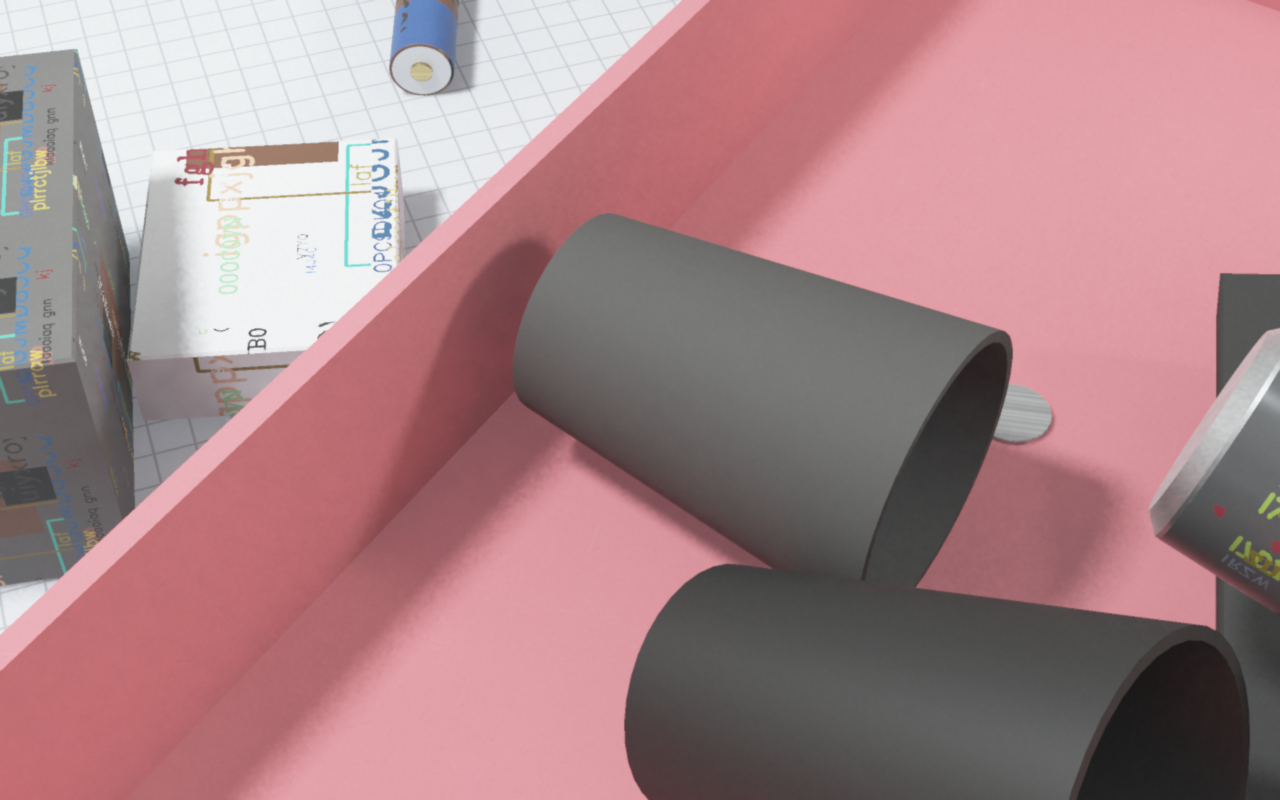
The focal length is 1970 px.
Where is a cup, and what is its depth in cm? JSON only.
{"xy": [765, 396], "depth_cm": 45.5}
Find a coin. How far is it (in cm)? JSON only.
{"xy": [1023, 417], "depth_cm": 54.0}
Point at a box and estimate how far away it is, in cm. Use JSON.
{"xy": [254, 264], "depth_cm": 55.0}
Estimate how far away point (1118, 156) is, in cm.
61.9
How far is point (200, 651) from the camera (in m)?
0.460
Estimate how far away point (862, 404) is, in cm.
44.6
